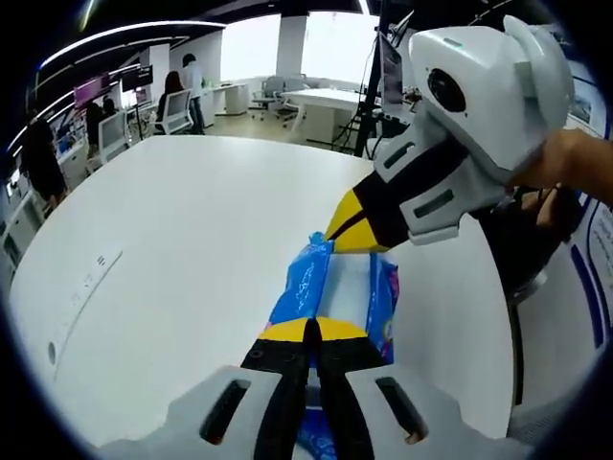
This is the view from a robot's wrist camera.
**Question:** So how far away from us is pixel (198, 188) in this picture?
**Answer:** 0.320 m

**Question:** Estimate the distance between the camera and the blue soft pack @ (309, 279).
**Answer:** 0.132 m

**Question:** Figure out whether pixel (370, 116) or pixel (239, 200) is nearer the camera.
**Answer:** Pixel (239, 200)

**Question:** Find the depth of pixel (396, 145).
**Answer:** 0.125 m

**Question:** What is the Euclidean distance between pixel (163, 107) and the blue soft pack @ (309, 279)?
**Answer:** 2.742 m

